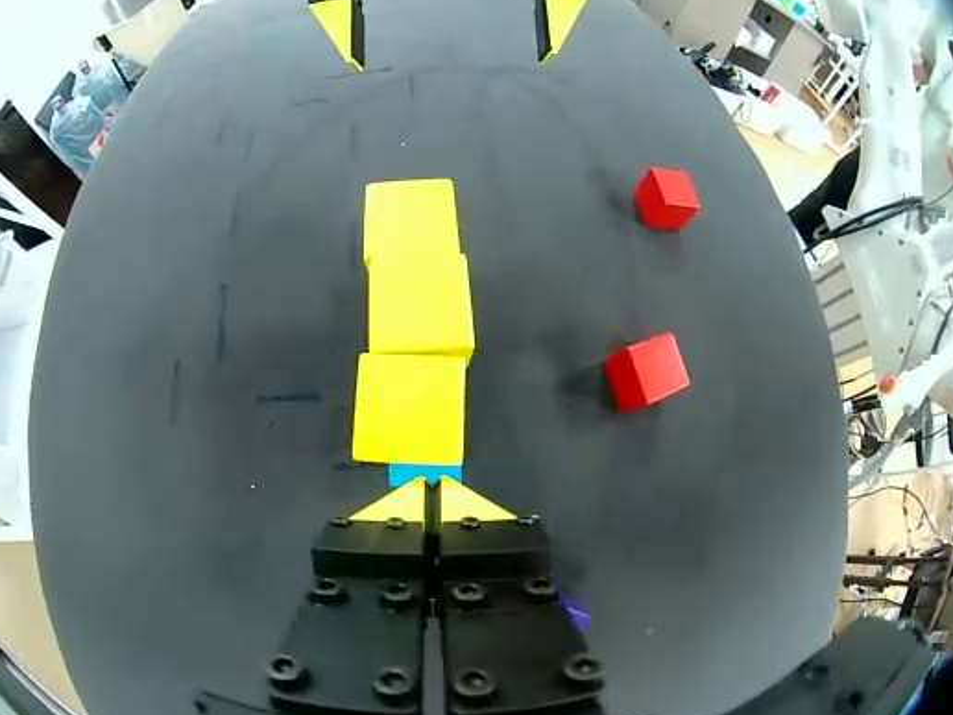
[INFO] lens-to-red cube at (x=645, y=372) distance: 17 centimetres.
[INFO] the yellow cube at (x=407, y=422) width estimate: 3 centimetres.
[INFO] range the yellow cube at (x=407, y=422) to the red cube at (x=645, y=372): 13 centimetres.
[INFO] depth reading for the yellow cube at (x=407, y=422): 10 centimetres.
